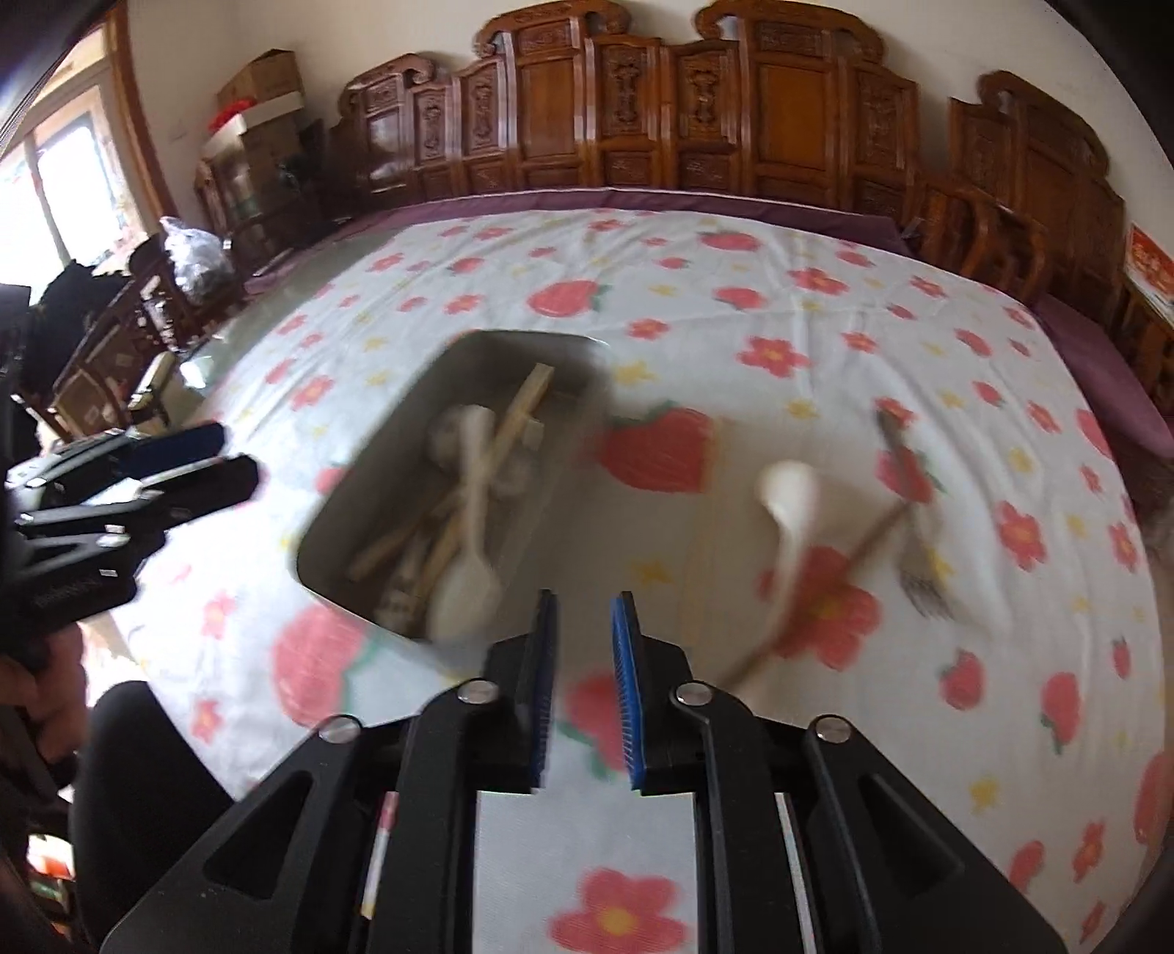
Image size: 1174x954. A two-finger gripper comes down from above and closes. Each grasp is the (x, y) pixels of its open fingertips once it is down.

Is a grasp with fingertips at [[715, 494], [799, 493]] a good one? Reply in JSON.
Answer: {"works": false, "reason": "finger_hits_object"}

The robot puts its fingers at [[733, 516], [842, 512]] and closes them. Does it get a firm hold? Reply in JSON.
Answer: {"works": true}

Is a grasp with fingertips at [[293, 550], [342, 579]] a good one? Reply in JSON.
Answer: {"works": false, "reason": "off_balance"}

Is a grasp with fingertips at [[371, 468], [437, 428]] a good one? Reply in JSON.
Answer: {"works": false, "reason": "slips"}

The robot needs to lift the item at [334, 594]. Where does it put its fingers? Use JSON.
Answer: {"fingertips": [[519, 504], [605, 524]]}

